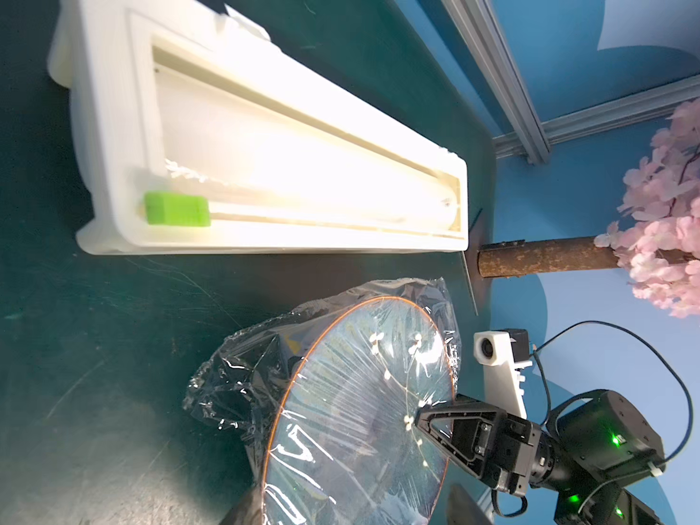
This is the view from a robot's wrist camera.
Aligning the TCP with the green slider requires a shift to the left.
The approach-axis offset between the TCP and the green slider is 5.8 centimetres.
